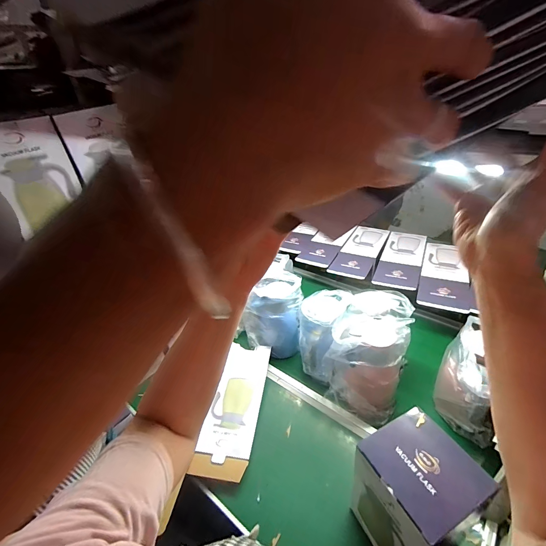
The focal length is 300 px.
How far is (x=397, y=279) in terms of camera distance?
3.694 ft

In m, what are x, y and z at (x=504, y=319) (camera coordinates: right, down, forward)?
(0.179, 0.036, 0.231)

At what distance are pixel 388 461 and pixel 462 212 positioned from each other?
16.84 inches

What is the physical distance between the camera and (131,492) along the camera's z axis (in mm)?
255

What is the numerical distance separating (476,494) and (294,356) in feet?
2.09

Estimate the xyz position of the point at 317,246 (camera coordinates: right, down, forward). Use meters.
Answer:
(0.209, -0.126, 1.414)

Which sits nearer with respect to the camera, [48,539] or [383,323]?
[48,539]

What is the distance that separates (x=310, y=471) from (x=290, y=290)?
0.48 m

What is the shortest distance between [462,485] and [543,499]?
0.881 ft

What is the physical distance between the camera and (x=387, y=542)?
54.0 cm

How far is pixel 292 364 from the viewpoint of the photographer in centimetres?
101.2

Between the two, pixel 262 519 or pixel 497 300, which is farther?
pixel 262 519

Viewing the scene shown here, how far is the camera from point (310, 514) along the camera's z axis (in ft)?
2.23

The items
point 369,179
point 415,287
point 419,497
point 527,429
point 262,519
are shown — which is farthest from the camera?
point 415,287

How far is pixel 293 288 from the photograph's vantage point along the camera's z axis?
0.93 m

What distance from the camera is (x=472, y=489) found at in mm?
435

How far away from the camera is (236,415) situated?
0.84 metres

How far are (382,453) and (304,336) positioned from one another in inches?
14.32

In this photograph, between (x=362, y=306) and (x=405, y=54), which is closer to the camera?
(x=405, y=54)

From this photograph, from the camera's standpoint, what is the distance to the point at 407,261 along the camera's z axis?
3.973 ft

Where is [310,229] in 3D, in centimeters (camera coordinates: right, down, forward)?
(18.6, -21.2, 146.8)

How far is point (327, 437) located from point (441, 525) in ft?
1.40

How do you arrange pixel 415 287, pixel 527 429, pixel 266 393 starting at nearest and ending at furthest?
1. pixel 527 429
2. pixel 266 393
3. pixel 415 287
